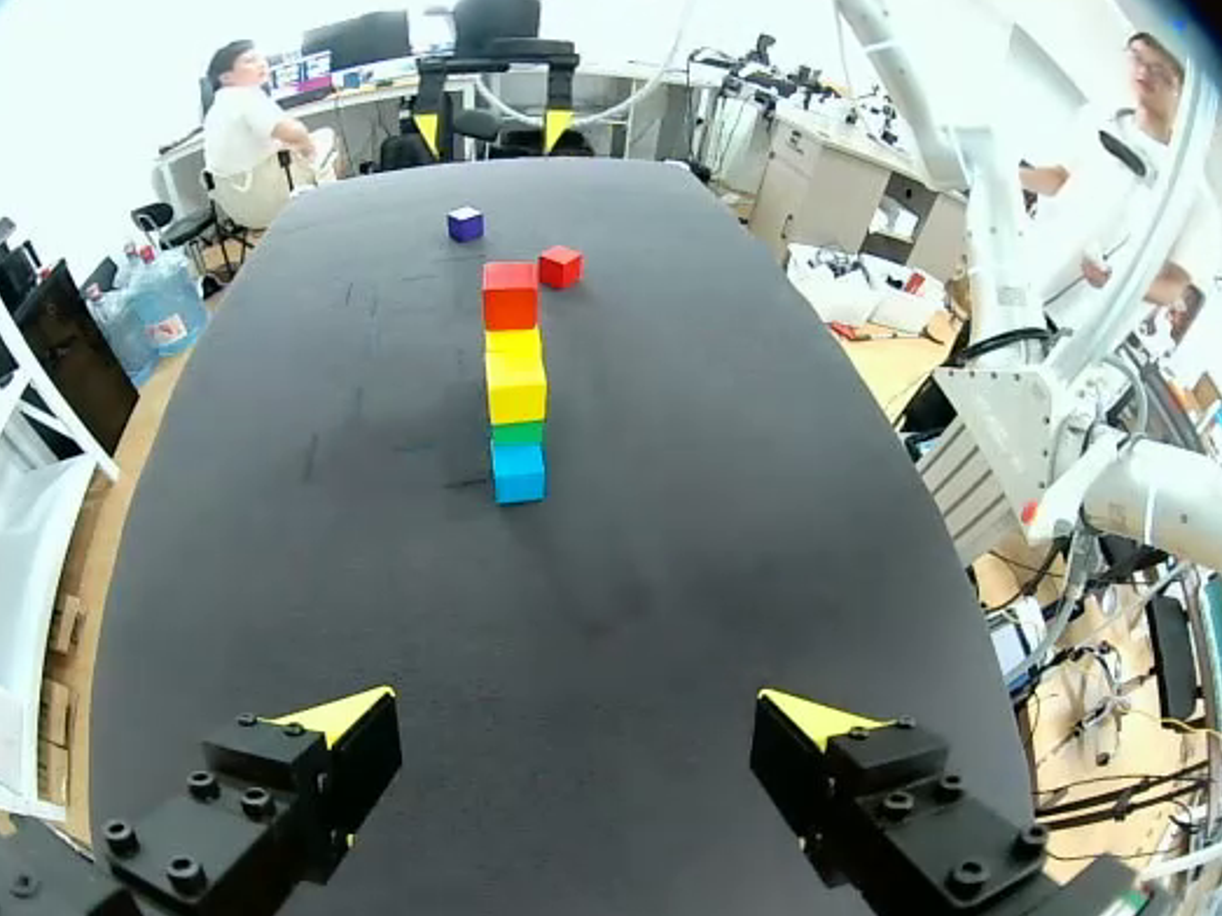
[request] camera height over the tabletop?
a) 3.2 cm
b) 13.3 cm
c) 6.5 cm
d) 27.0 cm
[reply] d)
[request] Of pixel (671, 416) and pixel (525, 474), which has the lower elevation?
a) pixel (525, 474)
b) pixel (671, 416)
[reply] b)
